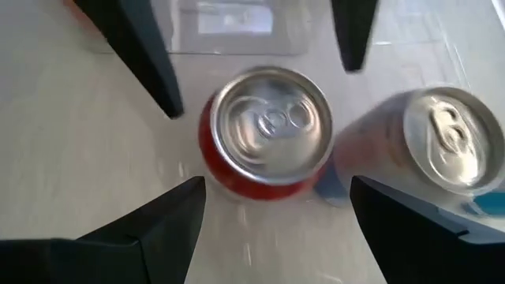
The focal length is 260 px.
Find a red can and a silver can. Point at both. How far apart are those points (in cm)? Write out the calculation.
Red can: pixel (265, 127), depth ≈ 10.9 cm
Silver can: pixel (423, 144), depth ≈ 11.9 cm
Difference across the image ≈ 7.5 cm
Depth difference = 11.9 − 10.9 = 1.0 cm
Straight-line distance = √(difference across the image² + depth difference²) = √(7.5² + 1.0²) = 7.6 cm
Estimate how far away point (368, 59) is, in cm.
27.8
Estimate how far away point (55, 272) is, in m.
0.04
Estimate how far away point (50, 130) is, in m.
0.21
